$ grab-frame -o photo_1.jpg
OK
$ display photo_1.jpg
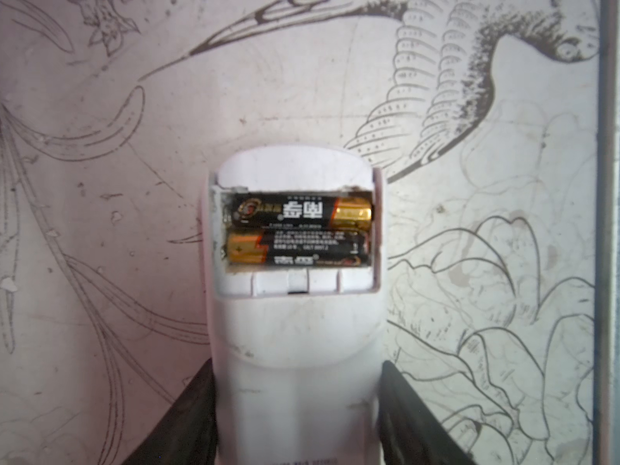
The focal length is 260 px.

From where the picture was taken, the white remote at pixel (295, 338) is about 8.1 cm away.
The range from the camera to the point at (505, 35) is 9.3 cm.
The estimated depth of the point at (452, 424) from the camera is 10.6 cm.
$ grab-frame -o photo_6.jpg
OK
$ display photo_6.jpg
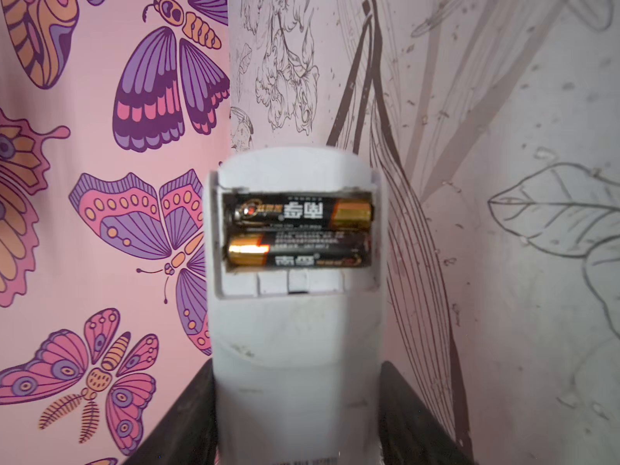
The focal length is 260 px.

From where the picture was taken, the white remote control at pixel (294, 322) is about 8.0 cm away.
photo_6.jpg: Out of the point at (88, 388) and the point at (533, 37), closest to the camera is the point at (533, 37).
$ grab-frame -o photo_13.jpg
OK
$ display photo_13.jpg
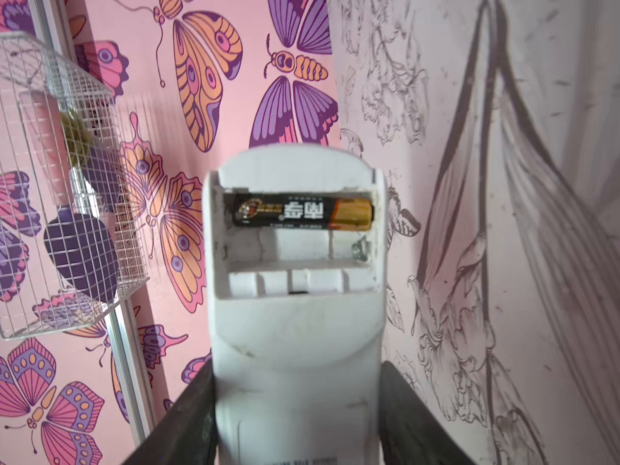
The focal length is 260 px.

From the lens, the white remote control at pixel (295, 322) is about 7.9 cm away.
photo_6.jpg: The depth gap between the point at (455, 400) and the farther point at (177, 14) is 22.3 cm.
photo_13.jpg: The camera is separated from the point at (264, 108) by 42.2 cm.
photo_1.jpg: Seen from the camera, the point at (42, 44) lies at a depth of 8.4 cm.
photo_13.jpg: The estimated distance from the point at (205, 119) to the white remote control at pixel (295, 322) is 42.3 cm.
